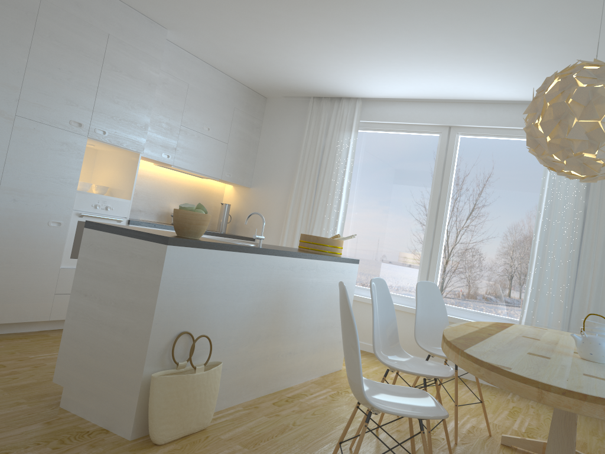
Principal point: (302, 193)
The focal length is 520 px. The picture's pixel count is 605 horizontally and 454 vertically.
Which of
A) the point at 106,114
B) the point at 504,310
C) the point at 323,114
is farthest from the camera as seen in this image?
the point at 323,114

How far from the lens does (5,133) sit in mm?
3564

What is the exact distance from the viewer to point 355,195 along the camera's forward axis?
5.90 m

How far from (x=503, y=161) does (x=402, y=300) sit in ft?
5.69

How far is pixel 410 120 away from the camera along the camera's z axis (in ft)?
18.5

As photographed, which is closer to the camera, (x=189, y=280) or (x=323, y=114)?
(x=189, y=280)

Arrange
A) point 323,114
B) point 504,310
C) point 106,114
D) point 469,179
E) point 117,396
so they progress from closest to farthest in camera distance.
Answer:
point 117,396, point 106,114, point 504,310, point 469,179, point 323,114

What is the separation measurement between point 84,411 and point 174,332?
22.9 inches

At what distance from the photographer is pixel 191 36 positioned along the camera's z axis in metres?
4.83

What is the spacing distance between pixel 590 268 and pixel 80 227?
14.2 ft

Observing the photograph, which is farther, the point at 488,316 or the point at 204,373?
the point at 488,316

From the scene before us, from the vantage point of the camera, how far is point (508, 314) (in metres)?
4.97

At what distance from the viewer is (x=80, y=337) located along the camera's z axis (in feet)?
8.75

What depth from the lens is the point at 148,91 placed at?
4.63 m

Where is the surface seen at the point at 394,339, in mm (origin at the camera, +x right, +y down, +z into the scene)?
(545, 864, 3104)

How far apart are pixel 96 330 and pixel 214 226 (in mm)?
3962

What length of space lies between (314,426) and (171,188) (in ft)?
11.5

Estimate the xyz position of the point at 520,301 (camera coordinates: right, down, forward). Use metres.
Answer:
(2.05, 1.02, 4.93)

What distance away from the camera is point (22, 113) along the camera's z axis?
3659 mm

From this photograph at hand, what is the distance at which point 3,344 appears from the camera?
354 cm

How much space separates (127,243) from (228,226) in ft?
13.0

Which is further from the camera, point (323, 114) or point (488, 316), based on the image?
point (323, 114)

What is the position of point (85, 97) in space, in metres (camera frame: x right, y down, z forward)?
(-1.69, -0.75, 4.08)
